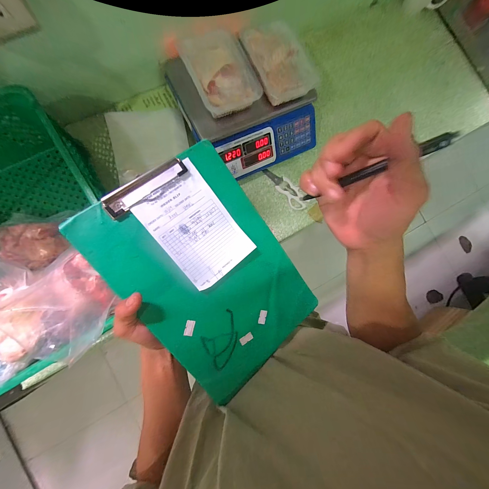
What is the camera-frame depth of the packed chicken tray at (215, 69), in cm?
47.8
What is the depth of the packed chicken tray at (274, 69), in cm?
51.1
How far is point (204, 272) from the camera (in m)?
0.305
